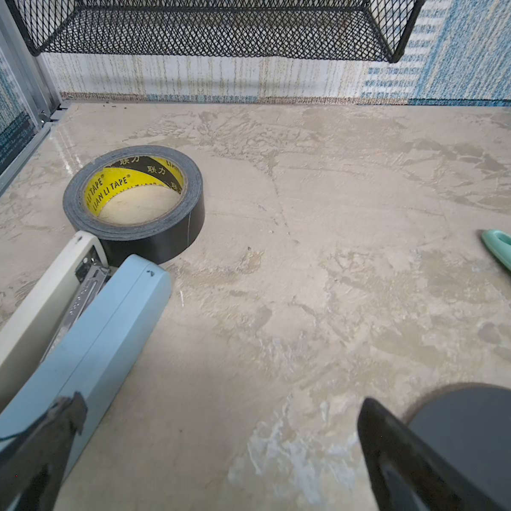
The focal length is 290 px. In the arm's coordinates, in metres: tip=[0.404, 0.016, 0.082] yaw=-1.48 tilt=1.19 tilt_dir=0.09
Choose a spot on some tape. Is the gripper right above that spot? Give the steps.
Tape: at (142, 165)
Going straight down, the gripper lands at: (221, 446)
Offset right in the picture ≈ -0.068 m
Offset up in the picture ≈ 0.194 m
Picture right, in the arm's axes = (cos(yaw), sin(yaw)) = (cos(-1.48), sin(-1.48)) = (0.091, -0.996)
Picture up, in the arm's axes = (-sin(yaw), cos(yaw)) = (0.996, 0.091)
Move = offset right × picture right + offset up × picture up = -0.068 × (0.091, -0.996) + 0.194 × (0.996, 0.091) = (0.187, 0.085) m
New position = tip + move = (0.404, 0.016) + (0.187, 0.085) = (0.591, 0.101) m
Length of the move = √(0.187² + 0.085²) = 0.205 m
Lined up (within 0.02 m)? 0.205 ≥ 0.02, so no
